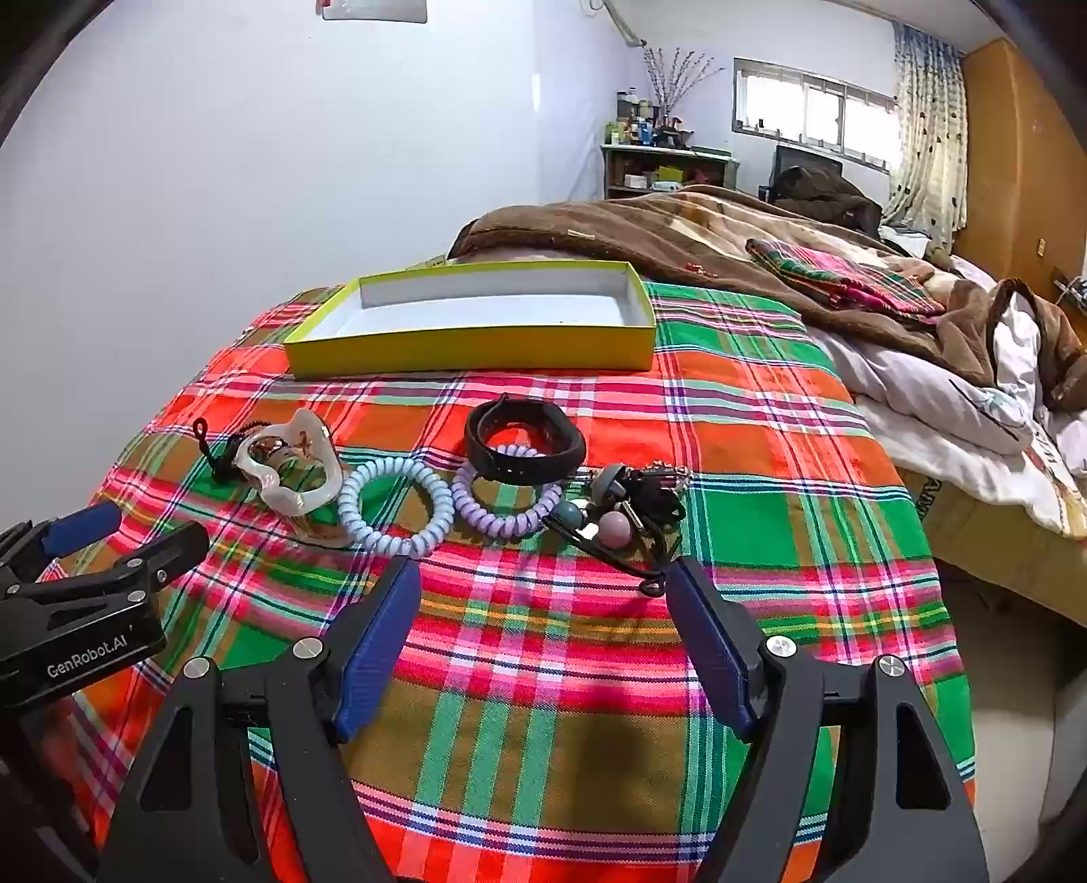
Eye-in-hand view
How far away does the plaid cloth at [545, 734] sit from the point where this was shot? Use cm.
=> About 11.4 centimetres
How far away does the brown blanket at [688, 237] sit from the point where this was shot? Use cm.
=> About 62.9 centimetres
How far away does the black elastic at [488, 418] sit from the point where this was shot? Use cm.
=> About 21.3 centimetres
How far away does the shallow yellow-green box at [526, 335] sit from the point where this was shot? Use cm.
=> About 26.1 centimetres
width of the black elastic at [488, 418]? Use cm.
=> About 5.7 centimetres
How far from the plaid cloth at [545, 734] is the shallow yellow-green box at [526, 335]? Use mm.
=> About 222 millimetres
